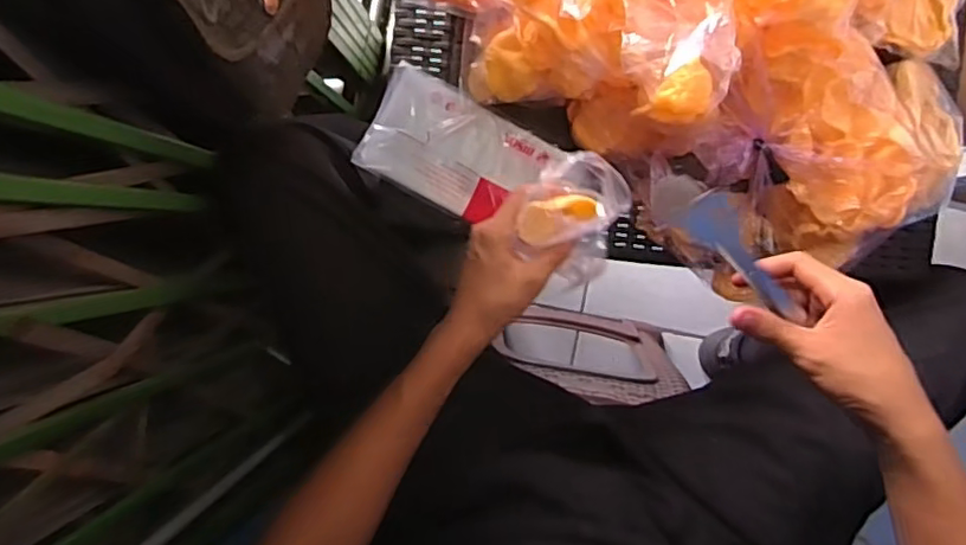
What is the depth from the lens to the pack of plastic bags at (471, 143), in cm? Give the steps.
Edges: (393, 70), (564, 155)
True size across the view ~ 18.6 cm
Apparent size = sqrt((564 - 393)**2 + (155 - 70)**2) = 191 px
Focal length ~ 660 px
Depth = focal length * true size / apparent size = 660 * 18.6 / 191 = 64.3 cm
